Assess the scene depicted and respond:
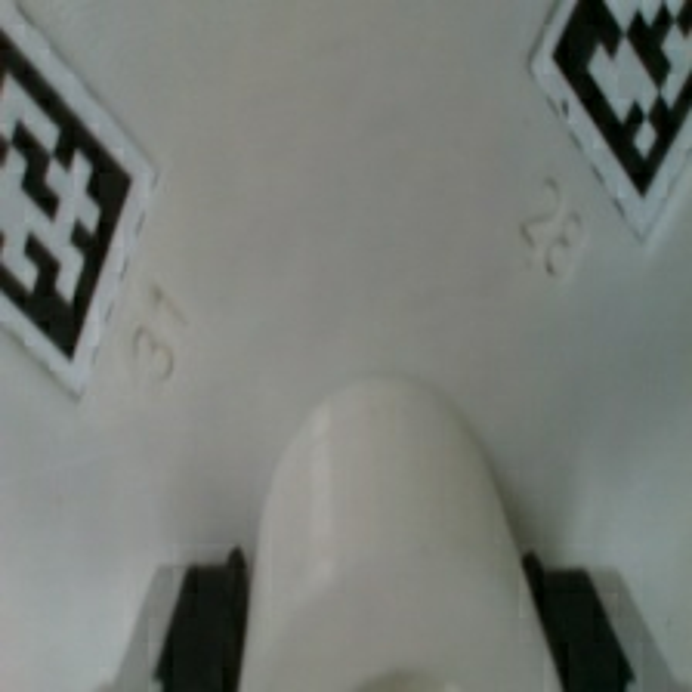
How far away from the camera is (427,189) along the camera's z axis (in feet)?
0.220

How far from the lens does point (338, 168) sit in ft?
0.215

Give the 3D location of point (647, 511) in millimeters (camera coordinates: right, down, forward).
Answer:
(50, 16, 83)

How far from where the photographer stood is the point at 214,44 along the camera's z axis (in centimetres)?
6.1

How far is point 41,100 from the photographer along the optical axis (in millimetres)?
65

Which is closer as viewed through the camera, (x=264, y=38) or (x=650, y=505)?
(x=264, y=38)

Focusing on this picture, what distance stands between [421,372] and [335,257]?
1.7 cm

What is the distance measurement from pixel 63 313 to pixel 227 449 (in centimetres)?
2.5

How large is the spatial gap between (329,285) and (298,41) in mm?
19

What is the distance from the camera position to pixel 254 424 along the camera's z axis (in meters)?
0.073

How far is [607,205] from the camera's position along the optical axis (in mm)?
71

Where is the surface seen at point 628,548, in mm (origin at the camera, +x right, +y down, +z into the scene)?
(48, 20, 84)

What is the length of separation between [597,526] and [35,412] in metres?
0.088

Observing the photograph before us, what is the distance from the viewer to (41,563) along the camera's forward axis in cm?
7.5

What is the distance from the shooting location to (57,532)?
0.243 feet

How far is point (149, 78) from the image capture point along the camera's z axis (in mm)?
61

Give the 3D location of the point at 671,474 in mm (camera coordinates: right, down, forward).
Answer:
(55, 13, 84)

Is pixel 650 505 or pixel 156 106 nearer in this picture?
pixel 156 106
